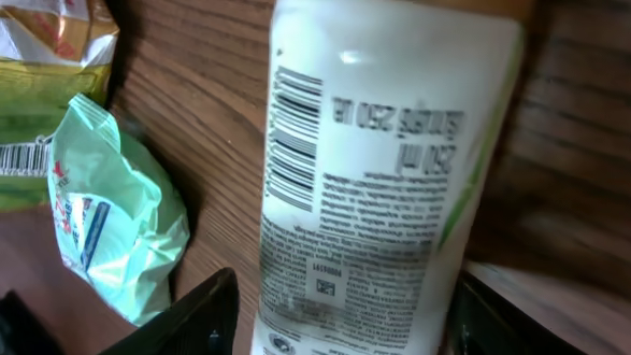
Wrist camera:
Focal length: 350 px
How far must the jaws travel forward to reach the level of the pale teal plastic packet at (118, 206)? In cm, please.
5.6
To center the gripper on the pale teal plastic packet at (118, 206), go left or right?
left
